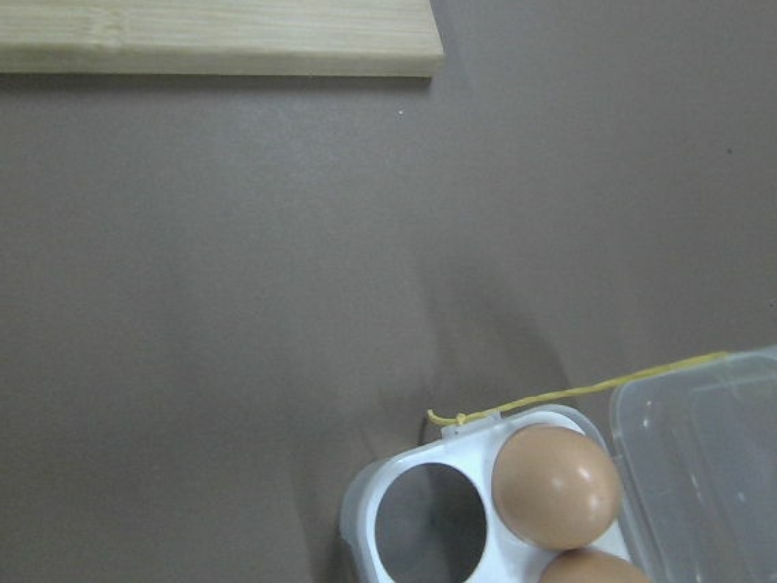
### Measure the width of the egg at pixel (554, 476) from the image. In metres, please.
Close to 0.044 m.

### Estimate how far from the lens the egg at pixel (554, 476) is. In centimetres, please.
The egg at pixel (554, 476) sits about 21.4 cm away.

